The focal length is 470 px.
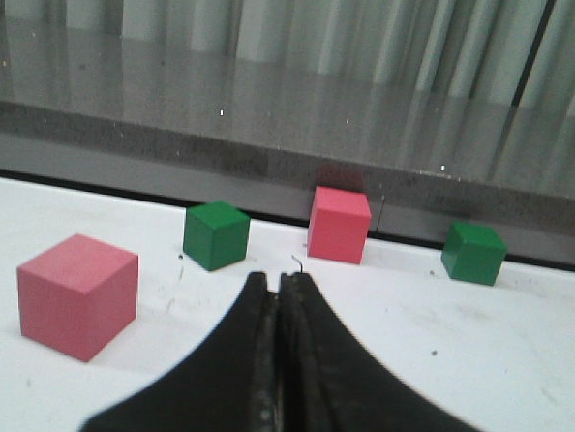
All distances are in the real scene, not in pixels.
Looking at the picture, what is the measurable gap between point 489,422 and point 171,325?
25.3cm

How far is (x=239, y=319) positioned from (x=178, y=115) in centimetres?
54.4

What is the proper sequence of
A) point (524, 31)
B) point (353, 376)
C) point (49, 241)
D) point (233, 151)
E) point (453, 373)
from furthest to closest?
point (524, 31)
point (233, 151)
point (49, 241)
point (453, 373)
point (353, 376)

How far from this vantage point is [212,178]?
1.886 feet

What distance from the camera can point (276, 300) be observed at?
121mm

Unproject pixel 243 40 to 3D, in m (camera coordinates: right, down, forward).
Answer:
(-0.104, -0.414, 1.106)

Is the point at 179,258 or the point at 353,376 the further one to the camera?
the point at 179,258

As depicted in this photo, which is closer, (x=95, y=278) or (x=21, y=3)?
(x=95, y=278)

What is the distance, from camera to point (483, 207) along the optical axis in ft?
1.860

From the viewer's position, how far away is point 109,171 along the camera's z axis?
57.9 cm

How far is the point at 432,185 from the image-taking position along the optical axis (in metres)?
0.557

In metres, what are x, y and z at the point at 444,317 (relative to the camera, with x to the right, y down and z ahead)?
(0.152, 0.098, 0.468)

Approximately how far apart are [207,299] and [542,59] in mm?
1017

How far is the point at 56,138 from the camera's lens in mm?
562

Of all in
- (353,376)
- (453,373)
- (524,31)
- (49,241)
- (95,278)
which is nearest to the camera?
(353,376)

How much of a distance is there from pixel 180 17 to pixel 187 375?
3.799 ft

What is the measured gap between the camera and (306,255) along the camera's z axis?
1.743ft

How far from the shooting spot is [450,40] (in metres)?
1.101

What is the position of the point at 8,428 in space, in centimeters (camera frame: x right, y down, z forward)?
(-16.8, 12.8, 29.1)

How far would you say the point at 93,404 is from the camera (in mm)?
316

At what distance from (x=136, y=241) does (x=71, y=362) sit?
0.174 m

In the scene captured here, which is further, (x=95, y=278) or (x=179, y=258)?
(x=179, y=258)

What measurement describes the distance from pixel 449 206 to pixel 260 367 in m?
0.530
